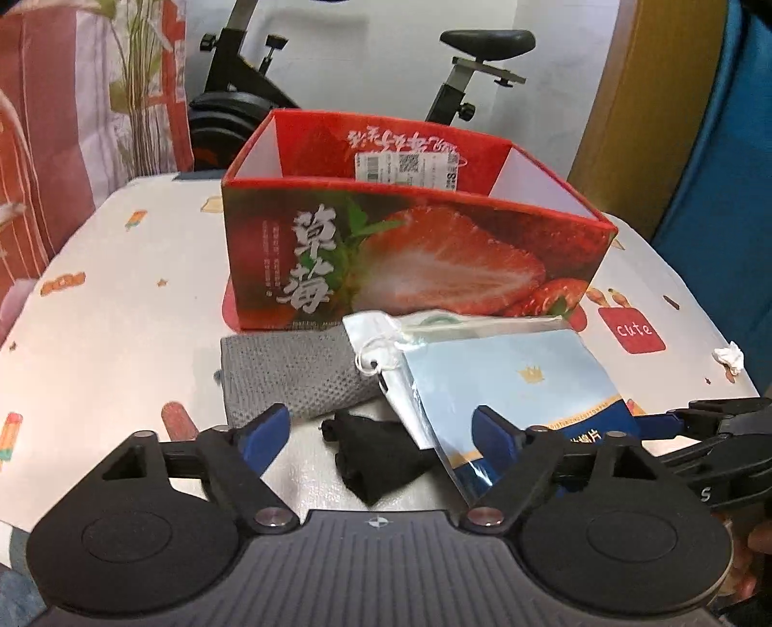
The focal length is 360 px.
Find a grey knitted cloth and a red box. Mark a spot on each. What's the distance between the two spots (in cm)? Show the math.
Grey knitted cloth: pixel (307, 371), depth ≈ 23.3 cm
Red box: pixel (323, 244), depth ≈ 23.4 cm
Difference in the image plane ≈ 8.4 cm
Depth difference = 23.4 − 23.3 = 0.1 cm
Distance = √(difference in the image plane² + depth difference²) = √(8.4² + 0.1²) = 8.4 cm
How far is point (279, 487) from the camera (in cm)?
19.6
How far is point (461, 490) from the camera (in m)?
0.179
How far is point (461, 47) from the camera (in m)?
0.690
